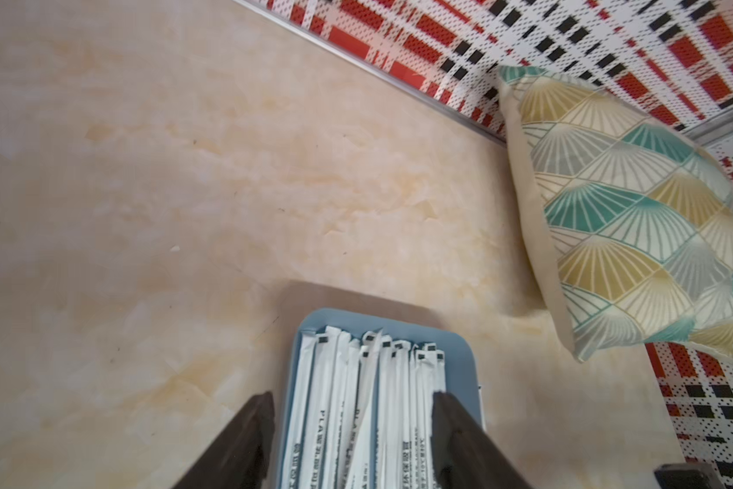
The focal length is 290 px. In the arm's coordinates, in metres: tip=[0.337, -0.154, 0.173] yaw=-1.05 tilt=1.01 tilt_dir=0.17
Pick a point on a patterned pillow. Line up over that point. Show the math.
Patterned pillow: at (634, 212)
Where the gripper would land: (249, 401)
Error right in the picture ≈ 0.377 m
Error up in the picture ≈ 0.180 m
Picture right, in the arm's axes = (cos(yaw), sin(yaw)) = (cos(-1.05), sin(-1.05)) = (0.498, -0.867)
Picture up, in the arm's axes = (-sin(yaw), cos(yaw)) = (0.867, 0.498)
Move = error right * picture right + error up * picture up = 0.377 * (0.498, -0.867) + 0.180 * (0.867, 0.498) = (0.344, -0.237) m
New position = tip + move = (0.337, -0.154) + (0.344, -0.237) = (0.681, -0.391) m
Distance to move = sqrt(0.344^2 + (-0.237)^2) = 0.418 m
Lined up to begin with (within 0.02 m)? 0.418 >= 0.02, so no
